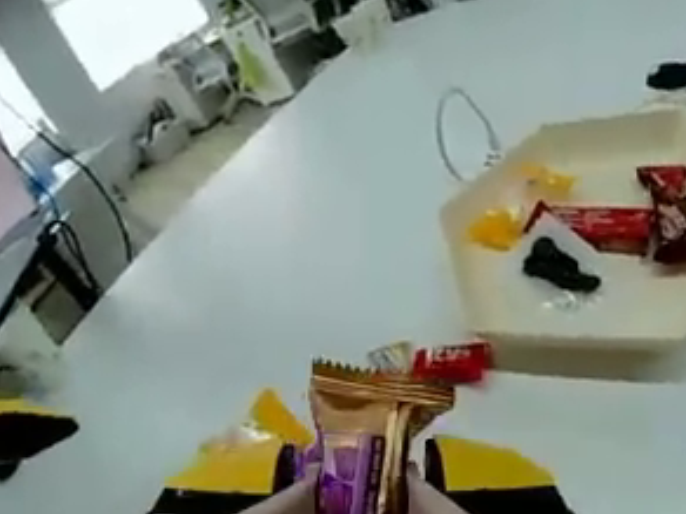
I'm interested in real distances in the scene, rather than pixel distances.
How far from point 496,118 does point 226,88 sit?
4412 mm

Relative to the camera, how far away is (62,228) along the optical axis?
65.3cm

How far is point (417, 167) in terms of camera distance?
1.546 feet

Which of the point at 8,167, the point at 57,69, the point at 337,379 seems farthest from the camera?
the point at 57,69

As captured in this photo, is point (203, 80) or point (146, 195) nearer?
point (146, 195)

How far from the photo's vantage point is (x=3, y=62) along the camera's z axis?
363.3cm

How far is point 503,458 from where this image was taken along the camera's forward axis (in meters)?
0.095

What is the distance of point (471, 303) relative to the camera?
0.928 feet

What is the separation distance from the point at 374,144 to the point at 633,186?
0.322 metres

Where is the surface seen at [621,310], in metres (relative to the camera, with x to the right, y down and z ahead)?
(0.148, 0.032, 0.235)

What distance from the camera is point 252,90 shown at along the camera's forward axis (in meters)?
4.034

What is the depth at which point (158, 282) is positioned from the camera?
57.0 cm

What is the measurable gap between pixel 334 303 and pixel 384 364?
0.088 metres

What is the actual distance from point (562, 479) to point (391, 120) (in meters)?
0.476

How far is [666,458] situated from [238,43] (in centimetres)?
407.4

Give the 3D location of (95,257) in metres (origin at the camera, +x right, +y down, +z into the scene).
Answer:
(-1.274, 0.022, 2.334)

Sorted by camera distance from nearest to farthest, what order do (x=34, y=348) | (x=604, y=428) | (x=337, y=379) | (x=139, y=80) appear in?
1. (x=337, y=379)
2. (x=604, y=428)
3. (x=34, y=348)
4. (x=139, y=80)

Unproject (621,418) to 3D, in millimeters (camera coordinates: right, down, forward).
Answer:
(130, 80, 200)

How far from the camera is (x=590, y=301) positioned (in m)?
0.250

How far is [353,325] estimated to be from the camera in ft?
1.144

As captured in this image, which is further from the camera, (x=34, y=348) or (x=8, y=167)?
(x=8, y=167)

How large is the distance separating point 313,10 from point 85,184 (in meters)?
2.179

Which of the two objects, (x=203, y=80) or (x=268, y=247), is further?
(x=203, y=80)
